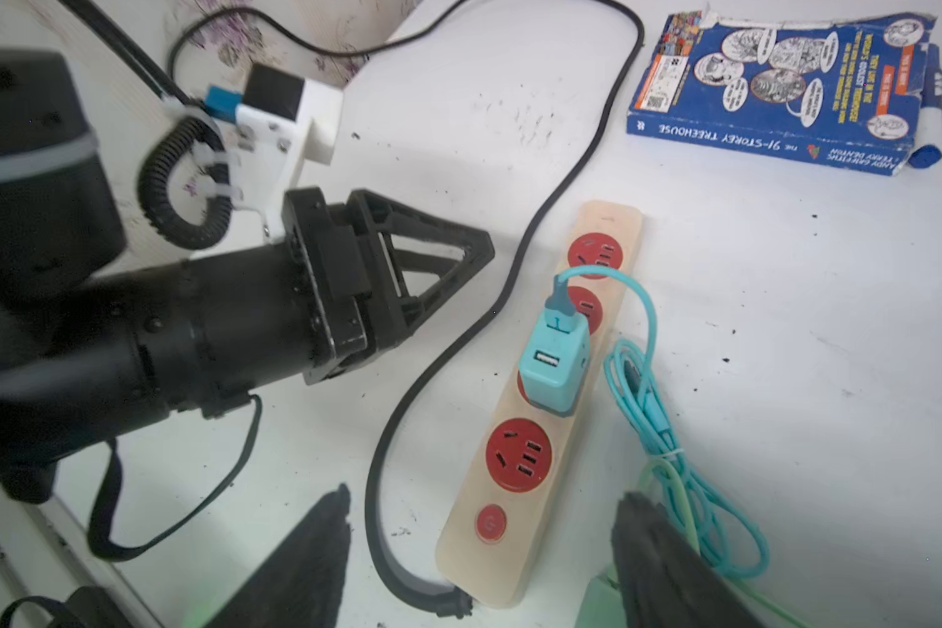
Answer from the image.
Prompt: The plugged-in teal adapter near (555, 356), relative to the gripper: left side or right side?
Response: Right

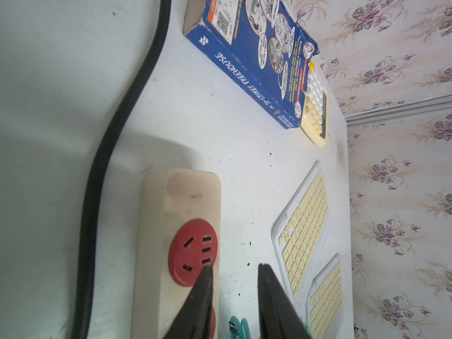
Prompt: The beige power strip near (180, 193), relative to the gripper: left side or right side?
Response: Left

